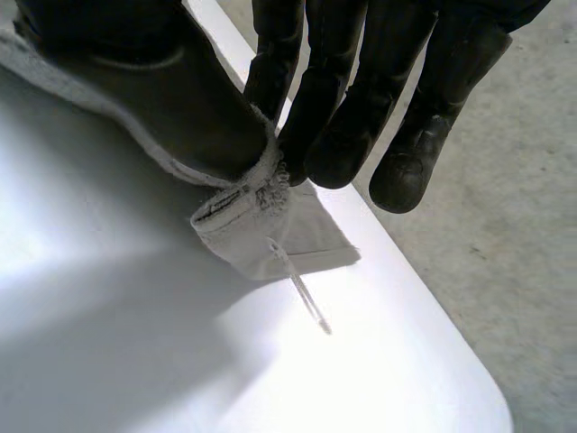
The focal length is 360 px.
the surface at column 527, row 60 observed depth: 0.545 metres
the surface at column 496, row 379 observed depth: 0.613 metres
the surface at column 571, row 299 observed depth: 0.551 metres
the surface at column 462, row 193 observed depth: 0.609 metres
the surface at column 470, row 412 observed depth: 0.453 metres
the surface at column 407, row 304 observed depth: 0.526 metres
